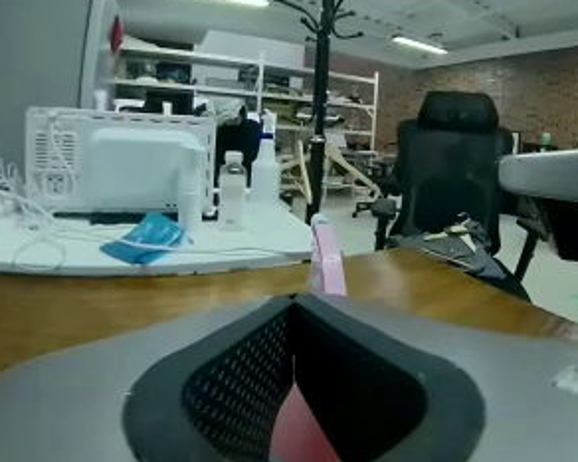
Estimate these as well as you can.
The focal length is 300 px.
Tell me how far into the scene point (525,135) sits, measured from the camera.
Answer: 11.4 feet.
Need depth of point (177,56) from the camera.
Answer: 10.4 feet.
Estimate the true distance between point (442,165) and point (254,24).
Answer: 11.8 feet.
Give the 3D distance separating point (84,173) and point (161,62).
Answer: 11.9 feet.
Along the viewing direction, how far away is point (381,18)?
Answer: 11.5 feet.
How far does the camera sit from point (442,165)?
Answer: 3.9 feet.
